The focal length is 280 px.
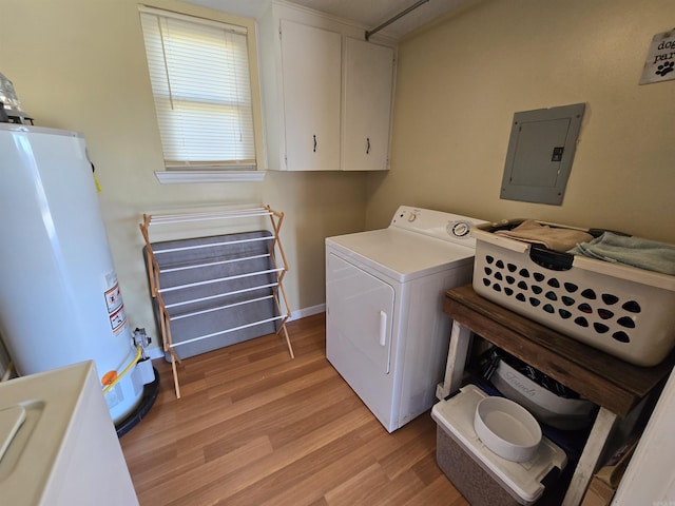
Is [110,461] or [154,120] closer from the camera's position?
[110,461]

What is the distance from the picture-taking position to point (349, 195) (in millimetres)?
2586

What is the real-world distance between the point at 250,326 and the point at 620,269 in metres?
2.17

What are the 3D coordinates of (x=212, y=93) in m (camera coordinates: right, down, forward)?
(-0.84, -1.07, 1.86)

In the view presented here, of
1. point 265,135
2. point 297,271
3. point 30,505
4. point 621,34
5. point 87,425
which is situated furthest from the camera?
point 297,271

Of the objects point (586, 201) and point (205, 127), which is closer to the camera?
point (586, 201)

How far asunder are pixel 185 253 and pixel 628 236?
2396 mm

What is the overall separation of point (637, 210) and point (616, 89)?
51 cm

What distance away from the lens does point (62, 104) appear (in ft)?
4.92

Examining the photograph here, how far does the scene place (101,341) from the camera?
55.7 inches

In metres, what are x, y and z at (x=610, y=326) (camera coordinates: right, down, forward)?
(0.84, 0.23, 0.86)

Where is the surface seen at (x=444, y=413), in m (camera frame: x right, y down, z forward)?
(0.48, 0.72, 1.25)

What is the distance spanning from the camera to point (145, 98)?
1.68 metres

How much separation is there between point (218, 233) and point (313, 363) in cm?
121

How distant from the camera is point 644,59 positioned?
3.50 ft

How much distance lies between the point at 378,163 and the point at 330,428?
190 centimetres

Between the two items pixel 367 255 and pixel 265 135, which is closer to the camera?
pixel 367 255

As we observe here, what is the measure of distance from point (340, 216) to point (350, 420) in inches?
64.4

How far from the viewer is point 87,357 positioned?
135 cm

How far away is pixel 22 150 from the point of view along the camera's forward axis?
3.50ft

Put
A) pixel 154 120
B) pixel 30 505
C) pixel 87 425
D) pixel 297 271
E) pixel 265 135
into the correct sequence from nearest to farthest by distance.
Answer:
pixel 30 505
pixel 87 425
pixel 154 120
pixel 265 135
pixel 297 271

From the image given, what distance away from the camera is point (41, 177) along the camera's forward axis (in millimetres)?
1123

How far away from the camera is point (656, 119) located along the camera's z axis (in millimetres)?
1060
